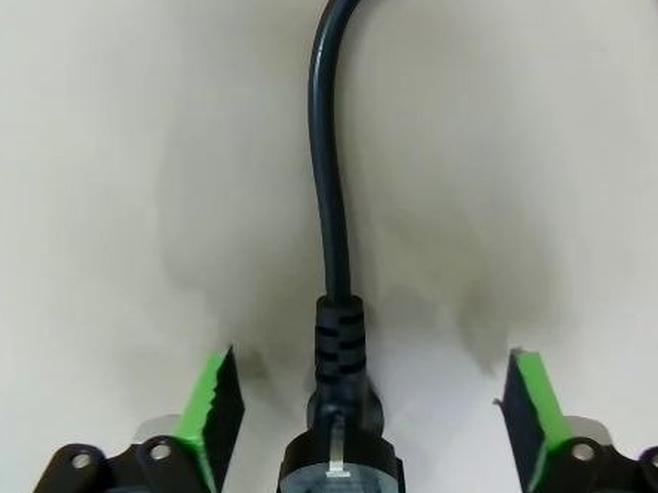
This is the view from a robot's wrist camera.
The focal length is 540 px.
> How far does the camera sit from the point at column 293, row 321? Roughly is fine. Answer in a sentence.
Along the camera's viewing axis, the point at column 293, row 321 is 16 centimetres out.
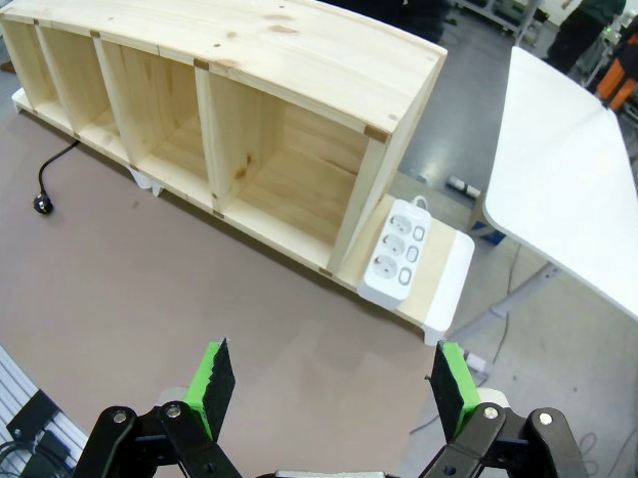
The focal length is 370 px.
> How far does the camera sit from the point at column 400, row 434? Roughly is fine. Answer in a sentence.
Along the camera's viewing axis, the point at column 400, row 434 is 48 centimetres out.
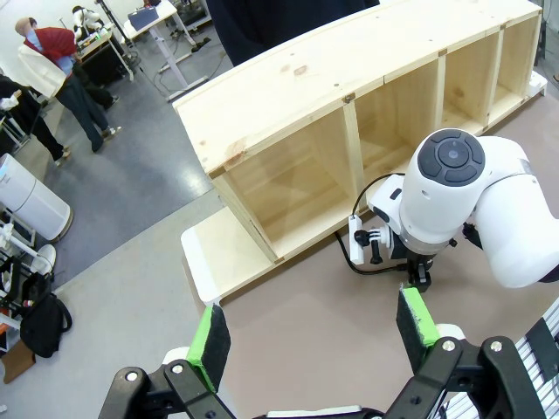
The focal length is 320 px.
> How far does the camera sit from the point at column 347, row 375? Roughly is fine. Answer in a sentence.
Along the camera's viewing axis, the point at column 347, row 375 is 50 centimetres out.
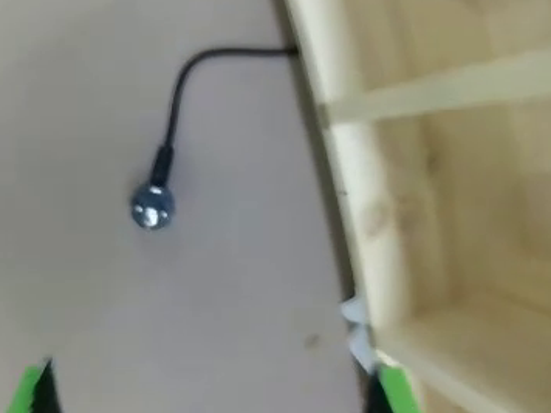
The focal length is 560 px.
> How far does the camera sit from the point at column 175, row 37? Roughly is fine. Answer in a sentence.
Along the camera's viewing axis, the point at column 175, row 37 is 46 centimetres out.
